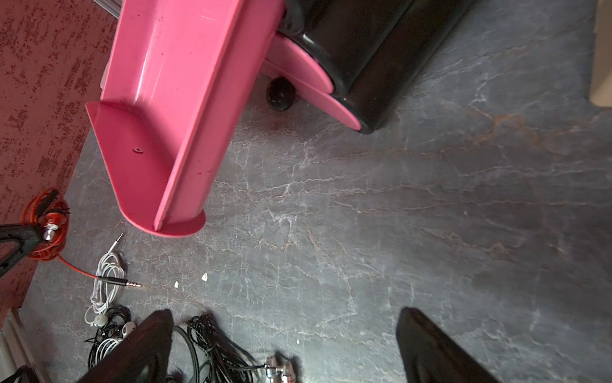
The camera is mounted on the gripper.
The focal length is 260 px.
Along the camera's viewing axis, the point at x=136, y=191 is 0.15 m out.
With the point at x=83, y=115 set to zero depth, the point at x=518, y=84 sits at -0.40 m.
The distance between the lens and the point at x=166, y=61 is 0.20 m.
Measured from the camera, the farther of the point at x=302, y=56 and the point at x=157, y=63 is the point at x=157, y=63.
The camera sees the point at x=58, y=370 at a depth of 0.38 m.
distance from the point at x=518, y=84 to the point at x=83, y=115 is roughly 0.83 m
